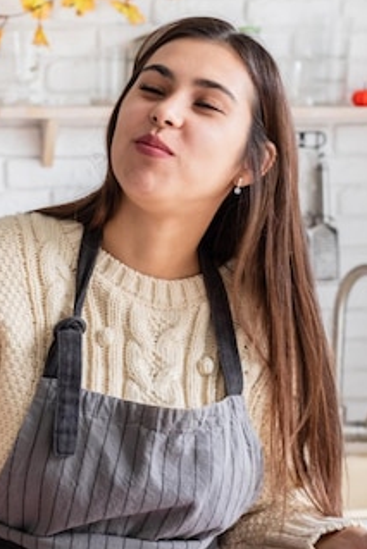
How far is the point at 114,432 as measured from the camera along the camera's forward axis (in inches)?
65.6

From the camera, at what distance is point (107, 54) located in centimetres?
314

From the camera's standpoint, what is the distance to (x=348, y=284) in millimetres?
3199

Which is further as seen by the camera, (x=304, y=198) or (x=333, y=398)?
(x=304, y=198)

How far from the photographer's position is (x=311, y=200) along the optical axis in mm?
3328

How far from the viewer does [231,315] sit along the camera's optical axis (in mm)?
1783

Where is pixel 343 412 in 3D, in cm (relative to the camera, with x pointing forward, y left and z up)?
(333, -37, -32)

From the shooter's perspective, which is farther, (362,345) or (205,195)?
(362,345)

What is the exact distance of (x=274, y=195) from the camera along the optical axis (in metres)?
1.83

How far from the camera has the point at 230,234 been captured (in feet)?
6.10

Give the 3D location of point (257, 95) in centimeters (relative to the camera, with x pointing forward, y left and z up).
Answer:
(178, -9, 22)

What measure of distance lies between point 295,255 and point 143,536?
0.40m

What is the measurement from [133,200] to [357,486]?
1556mm

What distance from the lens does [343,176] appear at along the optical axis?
334 centimetres

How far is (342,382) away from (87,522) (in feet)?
5.82

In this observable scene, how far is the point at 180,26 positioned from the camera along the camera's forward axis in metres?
1.80

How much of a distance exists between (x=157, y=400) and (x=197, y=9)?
5.48 ft

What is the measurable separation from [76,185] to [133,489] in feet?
5.32

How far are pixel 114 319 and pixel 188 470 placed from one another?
0.20 metres

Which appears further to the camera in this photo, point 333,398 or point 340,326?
point 340,326

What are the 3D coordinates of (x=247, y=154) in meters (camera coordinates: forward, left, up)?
(1.76, -0.08, 0.15)
